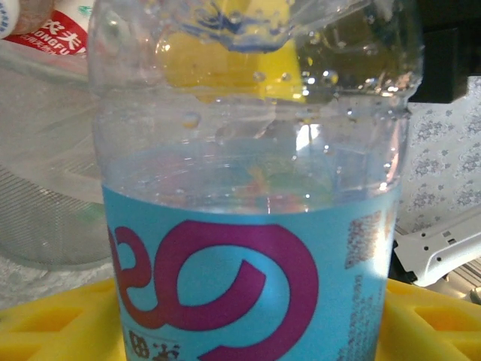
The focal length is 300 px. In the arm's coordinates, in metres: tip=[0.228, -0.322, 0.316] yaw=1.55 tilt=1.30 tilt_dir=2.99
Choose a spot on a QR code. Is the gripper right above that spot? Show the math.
QR code: pixel (364, 227)
Spot straight below the gripper: (248, 291)
Offset right in the picture ≈ 0.002 m
Offset up in the picture ≈ -0.008 m (measured in the arm's xy plane; from this camera angle, the point appears above the landing spot)
Picture right, in the arm's axes = (cos(yaw), sin(yaw)) = (cos(1.55), sin(1.55)) = (0.021, 1.000)
Picture up, in the arm's axes = (-sin(yaw), cos(yaw)) = (-1.000, 0.021)
Move = offset right × picture right + offset up × picture up = 0.002 × (0.021, 1.000) + (-0.008) × (-1.000, 0.021) = (0.008, 0.002) m
Target = tip + move = (0.228, -0.322) + (0.008, 0.002) = (0.236, -0.320) m
Distance to move = √(0.008² + 0.002²) = 0.008 m
Lined up (within 0.02 m)? 0.008 < 0.02, so yes
